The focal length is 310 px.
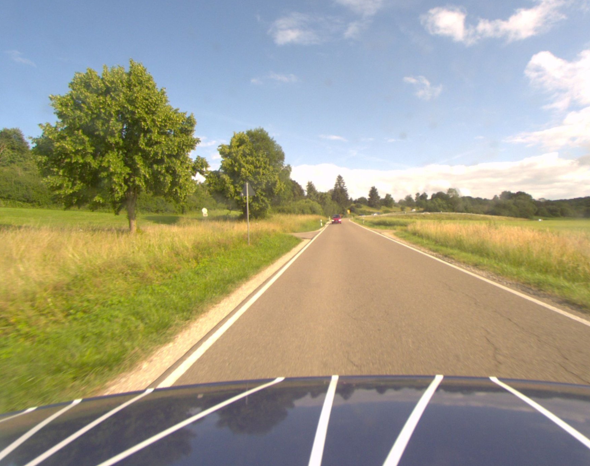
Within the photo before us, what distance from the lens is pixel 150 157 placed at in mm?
17229

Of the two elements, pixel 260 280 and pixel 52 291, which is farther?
pixel 260 280

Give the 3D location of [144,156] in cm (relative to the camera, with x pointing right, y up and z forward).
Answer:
(-858, 447, 1919)

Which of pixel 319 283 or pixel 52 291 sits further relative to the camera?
pixel 319 283

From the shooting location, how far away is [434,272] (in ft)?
26.7

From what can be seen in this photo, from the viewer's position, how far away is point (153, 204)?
63575mm

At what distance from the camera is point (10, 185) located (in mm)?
48741

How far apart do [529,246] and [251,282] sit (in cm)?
941

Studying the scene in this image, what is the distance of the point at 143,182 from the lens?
1724 centimetres

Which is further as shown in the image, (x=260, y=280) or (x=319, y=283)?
(x=260, y=280)

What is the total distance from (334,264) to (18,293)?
760 centimetres

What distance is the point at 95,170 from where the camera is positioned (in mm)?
17784

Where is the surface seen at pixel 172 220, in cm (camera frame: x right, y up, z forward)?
(-1804, 197, 4956)

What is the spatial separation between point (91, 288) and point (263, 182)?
31.5 m

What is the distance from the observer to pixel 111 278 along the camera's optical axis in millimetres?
7676

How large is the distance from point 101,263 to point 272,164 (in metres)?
34.8

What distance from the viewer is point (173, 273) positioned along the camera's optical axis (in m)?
8.84

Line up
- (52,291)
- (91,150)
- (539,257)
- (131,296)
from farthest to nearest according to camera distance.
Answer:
1. (91,150)
2. (539,257)
3. (131,296)
4. (52,291)

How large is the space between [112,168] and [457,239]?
57.6 ft

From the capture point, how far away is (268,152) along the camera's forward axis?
4112cm

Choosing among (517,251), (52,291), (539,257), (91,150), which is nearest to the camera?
(52,291)

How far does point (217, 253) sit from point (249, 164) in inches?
1053

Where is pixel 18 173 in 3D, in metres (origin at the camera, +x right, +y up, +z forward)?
(-41.31, 9.12, 52.76)
